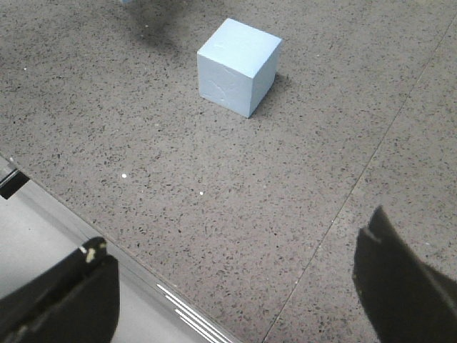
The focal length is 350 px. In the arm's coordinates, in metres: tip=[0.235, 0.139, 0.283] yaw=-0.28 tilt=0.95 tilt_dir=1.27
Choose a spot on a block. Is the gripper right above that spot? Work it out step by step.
Block: pixel (237, 61)
Going straight down, the gripper lands at: (231, 338)
Error right in the picture ≈ 0.008 m
Error up in the picture ≈ 0.218 m
Picture right, in the arm's axes = (cos(yaw), sin(yaw)) = (cos(-0.28), sin(-0.28)) = (0.961, -0.276)
Picture up, in the arm's axes = (-sin(yaw), cos(yaw)) = (0.276, 0.961)
Move = error right * picture right + error up * picture up = 0.008 * (0.961, -0.276) + 0.218 * (0.276, 0.961) = (0.068, 0.207) m
Target = tip + move = (0.235, 0.139) + (0.068, 0.207) = (0.303, 0.346) m
Length of the move = sqrt(0.068^2 + 0.207^2) = 0.218 m
Lined up (within 0.02 m)? 0.218 >= 0.02, so no
